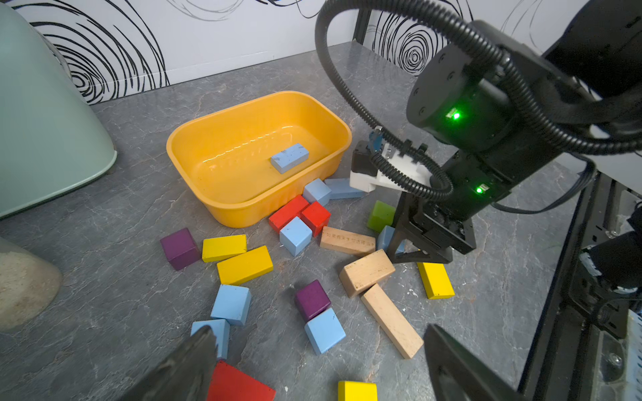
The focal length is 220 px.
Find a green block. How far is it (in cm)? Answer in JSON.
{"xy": [382, 215], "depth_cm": 31.9}
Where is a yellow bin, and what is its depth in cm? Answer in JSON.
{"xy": [221, 148], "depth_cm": 36.8}
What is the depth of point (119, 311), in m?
0.23
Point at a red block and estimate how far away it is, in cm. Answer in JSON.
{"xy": [315, 216], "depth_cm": 30.2}
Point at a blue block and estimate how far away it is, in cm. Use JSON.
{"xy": [324, 329], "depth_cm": 22.6}
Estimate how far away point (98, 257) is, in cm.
25.9
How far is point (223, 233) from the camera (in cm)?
30.0
